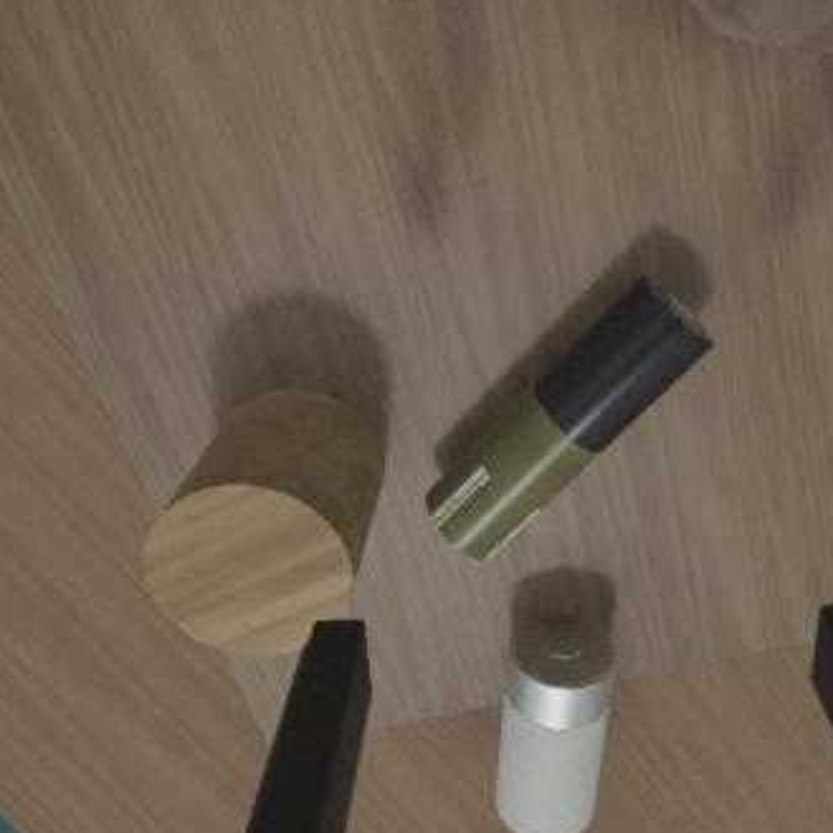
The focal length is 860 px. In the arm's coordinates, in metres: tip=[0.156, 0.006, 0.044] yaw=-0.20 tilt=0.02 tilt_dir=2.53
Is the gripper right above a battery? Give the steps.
Battery: at (568, 419)
Spot straight below the gripper: (571, 446)
Gap right in the picture ~ 0.000 m
Gap up in the picture ~ 0.006 m
Picture right, in the arm's axes = (cos(yaw), sin(yaw)) = (cos(-0.20), sin(-0.20)) = (0.980, -0.199)
Picture up, in the arm's axes = (-sin(yaw), cos(yaw)) = (0.199, 0.980)
Move = gap right * picture right + gap up * picture up = 0.000 * (0.980, -0.199) + 0.006 * (0.199, 0.980) = (0.001, 0.006) m
Goal = tip + move = (0.156, 0.006) + (0.001, 0.006) = (0.157, 0.012) m
Distance to move = sqrt(0.001**2 + 0.006**2) = 0.006 m
Lined up (within 0.02 m)? 0.006 < 0.02, so yes
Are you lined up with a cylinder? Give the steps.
Cylinder: at (269, 525)
Spot straight below the gripper: (571, 446)
Gap right in the picture ~ -0.057 m
Gap up in the picture ~ -0.004 m
Picture right, in the arm's axes = (cos(yaw), sin(yaw)) = (cos(-0.20), sin(-0.20)) = (0.980, -0.199)
Picture up, in the arm's axes = (-sin(yaw), cos(yaw)) = (0.199, 0.980)
Move = gap right * picture right + gap up * picture up = -0.057 * (0.980, -0.199) + (-0.004) * (0.199, 0.980) = (-0.057, 0.007) m
Goal = tip + move = (0.156, 0.006) + (-0.057, 0.007) = (0.099, 0.013) m
Distance to move = sqrt((-0.057)**2 + 0.007**2) = 0.057 m
Lined up (within 0.02 m)? 0.057 >= 0.02, so no
